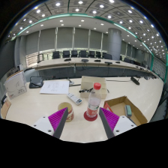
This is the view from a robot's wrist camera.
In this image, the depth of point (47, 102) is roughly 17.5in.
Point (85, 117) is at a depth of 14.5in.
From the viewpoint of this photo, point (87, 34) is 166.5in away.
Measured from the camera, the tabletop near (45, 105) is 16.3in away.
From where the picture was taken, the open cardboard box near (118, 108) is about 17.0in away.
The tabletop near (45, 105) and the open cardboard box near (118, 108) sit about 22.3in from each other.
Point (39, 55) and point (121, 108) differ in depth, and the closer of them is point (121, 108).
